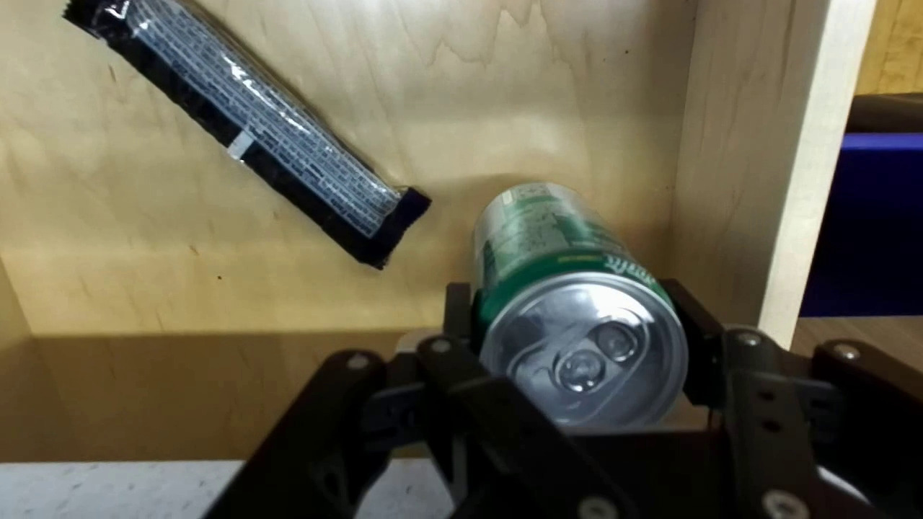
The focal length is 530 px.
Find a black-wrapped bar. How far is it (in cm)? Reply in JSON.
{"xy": [266, 137], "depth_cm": 22.0}
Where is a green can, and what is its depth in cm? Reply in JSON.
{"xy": [537, 223], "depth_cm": 16.7}
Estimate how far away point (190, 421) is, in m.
0.308
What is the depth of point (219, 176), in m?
0.250
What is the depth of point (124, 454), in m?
0.320
